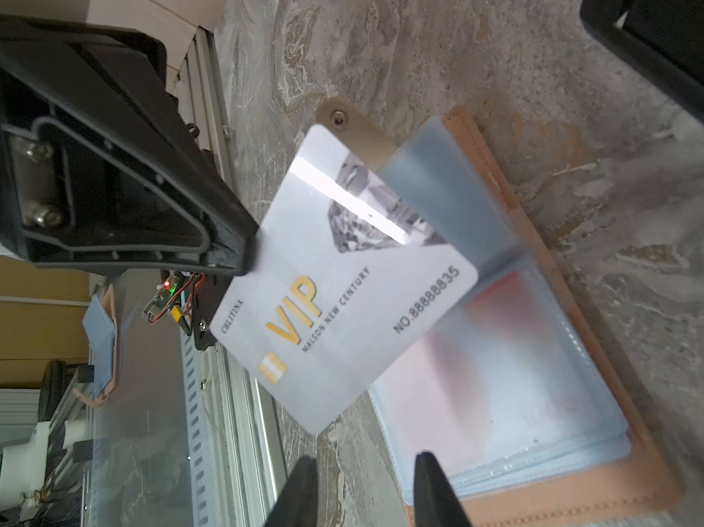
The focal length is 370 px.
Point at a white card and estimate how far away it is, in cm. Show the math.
Position in the image: (355, 278)
Opposite edges: (261, 225), (398, 355)
Size in the image = sqrt((398 - 261)^2 + (355 - 225)^2) = 189 px
Real size ≈ 5.1 cm
Distance from the camera = focal length * real size / size in the image = 370 * 5.1 / 189 = 10.0 cm
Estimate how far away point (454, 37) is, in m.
0.19
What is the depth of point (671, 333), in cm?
11.5
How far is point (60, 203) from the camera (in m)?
0.11
